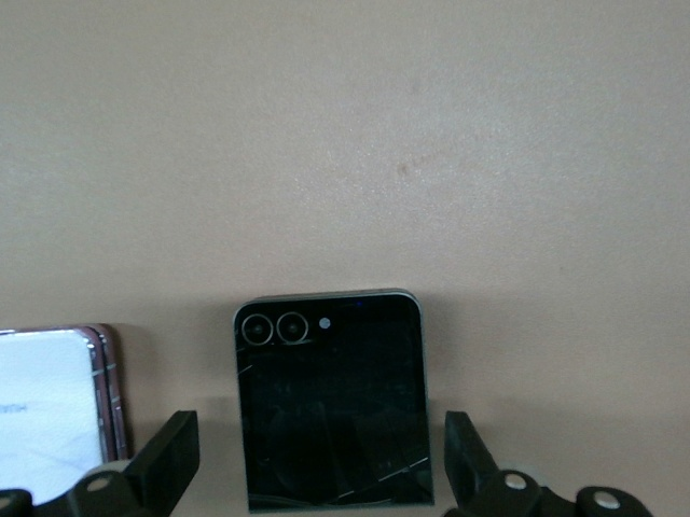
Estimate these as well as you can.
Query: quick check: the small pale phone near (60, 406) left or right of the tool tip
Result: left
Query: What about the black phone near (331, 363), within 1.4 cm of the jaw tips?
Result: No.
